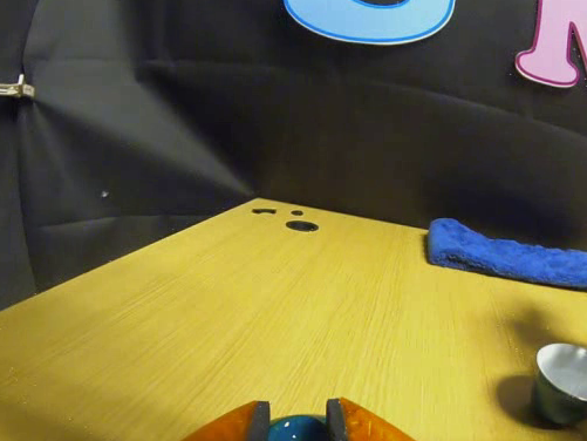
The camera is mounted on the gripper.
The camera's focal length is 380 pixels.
viewer distance to pixel x=25, y=113: 51.8 centimetres
distance from camera to pixel x=498, y=324: 33.5 centimetres
viewer distance to pixel x=384, y=256: 51.5 centimetres
pixel x=48, y=371 depth value: 19.0 centimetres
pixel x=122, y=405 depth (from camera): 17.9 centimetres
pixel x=329, y=160 range from camera: 66.3 centimetres
pixel x=40, y=122 distance to camera: 54.7 centimetres
estimated 3D distance, pixel x=384, y=256 to pixel x=40, y=122: 65.0 centimetres
